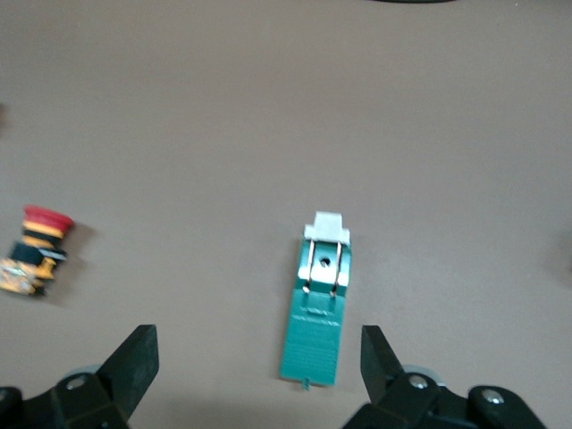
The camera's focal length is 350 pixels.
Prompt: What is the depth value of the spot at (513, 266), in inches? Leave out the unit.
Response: 12.5

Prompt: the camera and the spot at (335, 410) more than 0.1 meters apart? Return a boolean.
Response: True

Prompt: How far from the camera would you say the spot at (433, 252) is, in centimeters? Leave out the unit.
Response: 32.2

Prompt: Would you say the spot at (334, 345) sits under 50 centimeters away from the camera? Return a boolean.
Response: True

